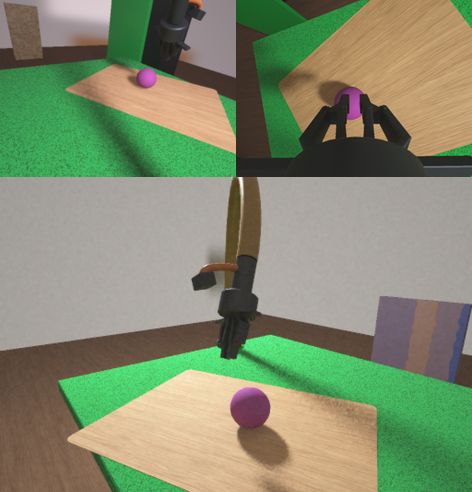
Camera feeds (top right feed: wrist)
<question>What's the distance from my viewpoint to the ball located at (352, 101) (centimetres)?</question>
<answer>roughly 18.6 centimetres</answer>
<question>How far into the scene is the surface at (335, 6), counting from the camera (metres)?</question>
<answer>roughly 1.183 metres</answer>
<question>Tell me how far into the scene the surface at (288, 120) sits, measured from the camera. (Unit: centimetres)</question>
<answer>roughly 33.1 centimetres</answer>
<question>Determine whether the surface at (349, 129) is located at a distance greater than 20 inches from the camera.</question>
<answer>nope</answer>
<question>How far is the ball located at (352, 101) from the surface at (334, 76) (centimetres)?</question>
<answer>roughly 11.1 centimetres</answer>
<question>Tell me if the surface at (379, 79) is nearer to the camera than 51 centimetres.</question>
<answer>yep</answer>
